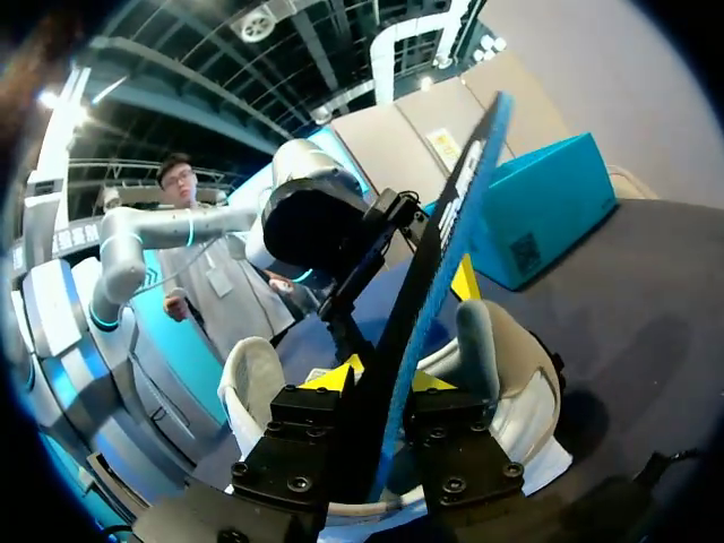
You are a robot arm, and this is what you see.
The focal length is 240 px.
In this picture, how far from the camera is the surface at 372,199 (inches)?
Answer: Depth: 71.1 inches.
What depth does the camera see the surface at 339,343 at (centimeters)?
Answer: Maybe 19.1 centimeters.
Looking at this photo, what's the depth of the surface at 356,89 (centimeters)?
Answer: 428.8 centimeters.
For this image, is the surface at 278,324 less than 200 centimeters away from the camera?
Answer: yes
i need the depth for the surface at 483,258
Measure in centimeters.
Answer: Approximately 34.6 centimeters.
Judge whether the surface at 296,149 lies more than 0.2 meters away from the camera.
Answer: yes
